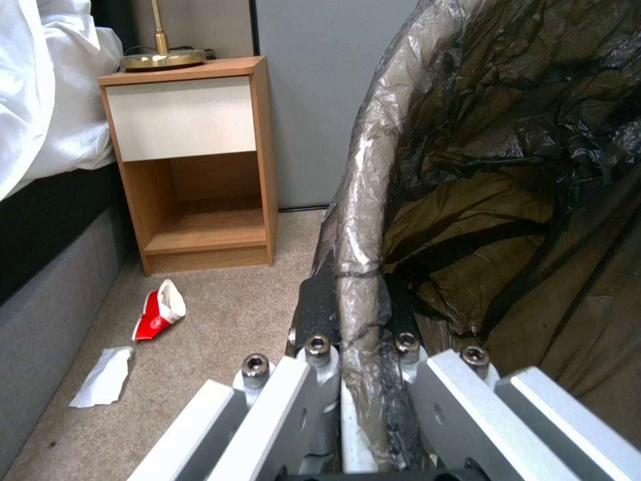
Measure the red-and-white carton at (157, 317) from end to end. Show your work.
True span: about 9.2 cm
Endpoints: (145, 300), (165, 329)
Span in pixels = sqrt((165 - 145)^2 + (329 - 300)^2) = 35 px
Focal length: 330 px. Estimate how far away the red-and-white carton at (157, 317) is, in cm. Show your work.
Distance from the camera = focal length * true span / span in pixels = 330 * 9.2 / 35 = 86.7 cm
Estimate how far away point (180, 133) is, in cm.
83.9
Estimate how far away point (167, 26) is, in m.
1.03
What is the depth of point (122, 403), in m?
0.66
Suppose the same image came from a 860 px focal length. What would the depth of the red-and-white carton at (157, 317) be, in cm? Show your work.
Distance from the camera = focal length * true span / span in pixels = 860 * 9.2 / 35 = 226.1 cm
